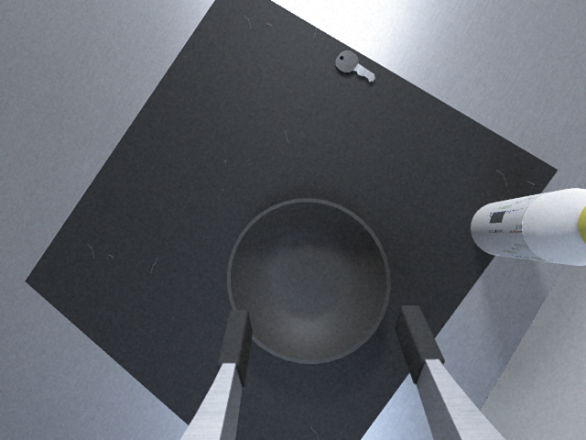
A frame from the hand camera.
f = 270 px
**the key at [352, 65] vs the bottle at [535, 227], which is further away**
The key

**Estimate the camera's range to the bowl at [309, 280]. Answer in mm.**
245 mm

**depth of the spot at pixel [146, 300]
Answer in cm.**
26.7 cm

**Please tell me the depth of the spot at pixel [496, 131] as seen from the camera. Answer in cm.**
23.7 cm

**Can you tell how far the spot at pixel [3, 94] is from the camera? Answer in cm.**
30.0 cm

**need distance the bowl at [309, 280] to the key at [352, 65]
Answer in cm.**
20.1 cm

